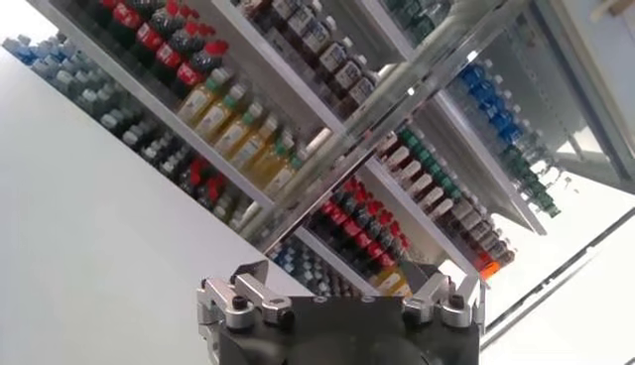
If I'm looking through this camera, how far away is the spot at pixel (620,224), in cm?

about 123 cm

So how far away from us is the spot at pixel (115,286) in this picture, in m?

about 0.33 m

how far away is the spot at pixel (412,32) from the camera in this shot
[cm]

about 111 cm

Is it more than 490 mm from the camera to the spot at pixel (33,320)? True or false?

false

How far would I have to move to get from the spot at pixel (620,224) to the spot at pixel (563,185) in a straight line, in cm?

about 27 cm

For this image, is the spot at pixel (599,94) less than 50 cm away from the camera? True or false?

false

